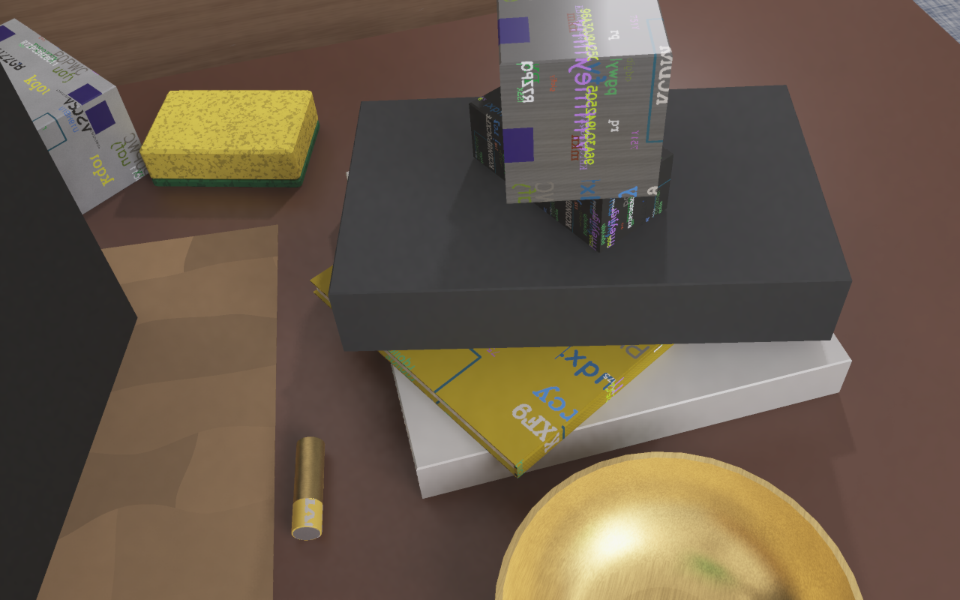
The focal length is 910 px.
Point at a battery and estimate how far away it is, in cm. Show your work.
Location: (308, 489)
Edge pixels: (306, 539), (312, 436)
Size in the image = sqrt((312 - 306)^2 + (539 - 436)^2) = 103 px
True size ≈ 5.2 cm
Distance = focal length * true size / size in the image = 910 * 5.2 / 103 = 45.9 cm
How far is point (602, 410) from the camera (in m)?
0.442
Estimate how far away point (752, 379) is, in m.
0.448
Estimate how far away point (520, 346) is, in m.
0.455
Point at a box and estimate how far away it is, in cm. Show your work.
Location: (582, 97)
Edge pixels: (501, 102), (667, 95)
Size in the image = sqrt((667 - 501)^2 + (102 - 95)^2) = 166 px
True size ≈ 6.6 cm
Distance = focal length * true size / size in the image = 910 * 6.6 / 166 = 36.2 cm
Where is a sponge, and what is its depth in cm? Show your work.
Location: (232, 139)
Edge pixels: (145, 138), (316, 138)
Size in the image = 316 - 145 = 171 px
True size ≈ 11.0 cm
Distance = focal length * true size / size in the image = 910 * 11.0 / 171 = 58.5 cm
